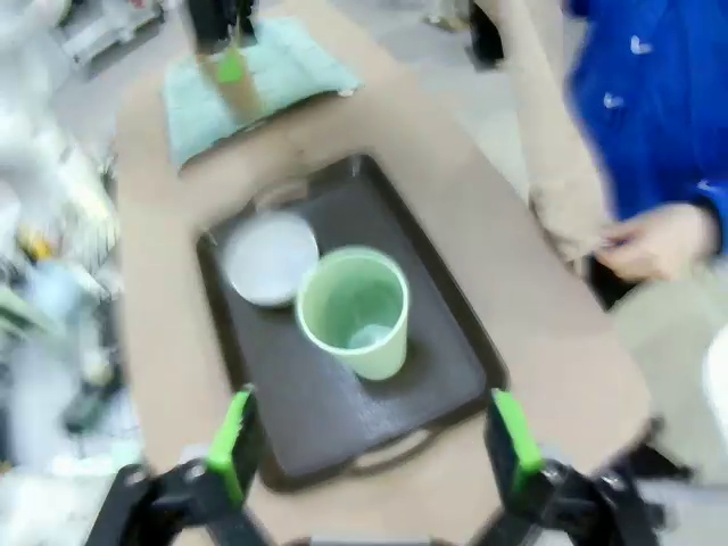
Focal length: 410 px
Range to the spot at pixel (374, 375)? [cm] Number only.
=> 42.8
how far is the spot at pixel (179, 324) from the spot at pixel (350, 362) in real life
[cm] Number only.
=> 30.8
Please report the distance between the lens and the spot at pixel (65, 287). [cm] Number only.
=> 72.3
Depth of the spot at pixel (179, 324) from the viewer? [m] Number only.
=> 0.523
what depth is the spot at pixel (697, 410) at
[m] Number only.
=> 1.109
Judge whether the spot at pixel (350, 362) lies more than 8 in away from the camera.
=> Yes.
